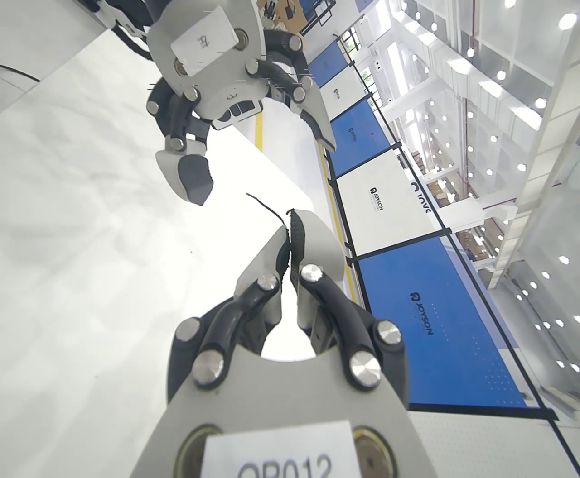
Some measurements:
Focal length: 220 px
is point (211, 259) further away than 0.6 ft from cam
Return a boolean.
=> true
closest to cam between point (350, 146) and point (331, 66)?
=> point (350, 146)
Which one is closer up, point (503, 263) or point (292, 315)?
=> point (292, 315)
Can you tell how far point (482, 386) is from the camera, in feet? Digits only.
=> 5.1
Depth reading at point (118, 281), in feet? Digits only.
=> 0.7
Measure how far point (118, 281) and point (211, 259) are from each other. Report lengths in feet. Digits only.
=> 0.4
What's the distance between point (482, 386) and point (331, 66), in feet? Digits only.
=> 18.7
